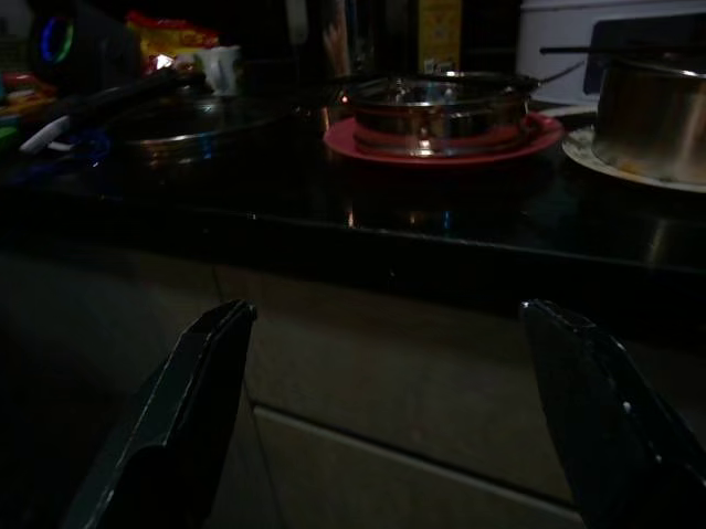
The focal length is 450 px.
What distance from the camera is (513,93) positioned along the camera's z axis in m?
0.32

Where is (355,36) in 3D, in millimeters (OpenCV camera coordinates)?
(2, -275, 536)

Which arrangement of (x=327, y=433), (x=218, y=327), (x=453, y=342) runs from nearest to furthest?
(x=218, y=327) < (x=453, y=342) < (x=327, y=433)

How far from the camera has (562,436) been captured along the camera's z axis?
3.39 inches

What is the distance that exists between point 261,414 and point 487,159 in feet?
1.06

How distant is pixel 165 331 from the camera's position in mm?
448

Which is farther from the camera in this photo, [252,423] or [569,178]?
[252,423]

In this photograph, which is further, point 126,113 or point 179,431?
point 126,113

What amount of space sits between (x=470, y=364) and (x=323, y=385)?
0.461 ft

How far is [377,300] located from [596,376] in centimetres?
23.3

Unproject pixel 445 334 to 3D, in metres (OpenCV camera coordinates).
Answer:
(0.061, 0.046, 0.297)

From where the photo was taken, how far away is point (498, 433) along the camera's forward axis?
32.0 centimetres

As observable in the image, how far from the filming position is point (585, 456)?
0.255 ft

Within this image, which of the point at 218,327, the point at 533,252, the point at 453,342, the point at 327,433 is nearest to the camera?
the point at 218,327

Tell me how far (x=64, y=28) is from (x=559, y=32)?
0.67 m

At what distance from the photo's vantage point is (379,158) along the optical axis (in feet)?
1.11

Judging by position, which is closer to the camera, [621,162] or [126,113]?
[621,162]

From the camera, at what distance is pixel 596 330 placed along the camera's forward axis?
0.08 m

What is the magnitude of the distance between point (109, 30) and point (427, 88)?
0.54 metres

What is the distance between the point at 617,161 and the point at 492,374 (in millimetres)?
169

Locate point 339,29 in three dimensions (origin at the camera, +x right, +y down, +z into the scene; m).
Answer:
(-0.016, -0.284, 0.534)

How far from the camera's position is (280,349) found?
38.6cm

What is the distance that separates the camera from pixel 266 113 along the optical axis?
0.56 metres
